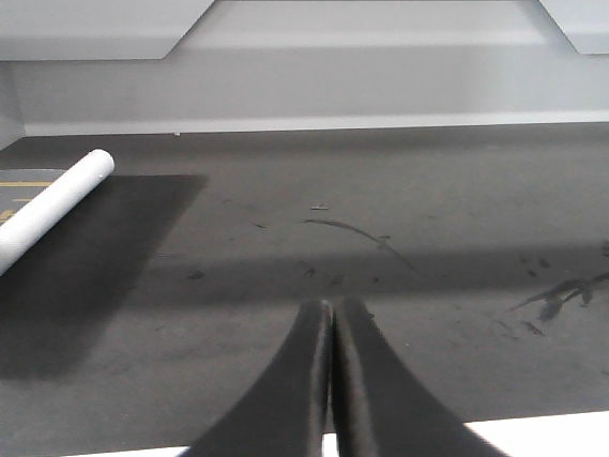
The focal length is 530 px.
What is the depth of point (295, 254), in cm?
52.4
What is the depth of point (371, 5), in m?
0.913
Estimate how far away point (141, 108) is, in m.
0.943
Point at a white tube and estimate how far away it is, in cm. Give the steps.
Pixel: (50, 204)
Edges: (37, 196), (59, 219)
Apparent size = √((59 - 37)² + (219 - 196)²) = 32 px
True size ≈ 3.2 cm
Depth = focal length × true size / apparent size = 530 × 3.2 / 32 = 53.0 cm
